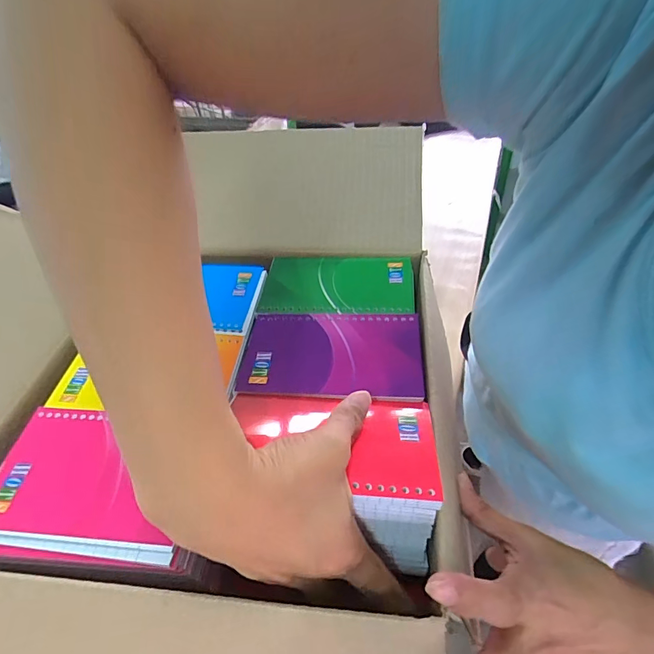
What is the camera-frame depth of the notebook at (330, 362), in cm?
30.0
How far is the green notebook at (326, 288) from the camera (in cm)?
36.0
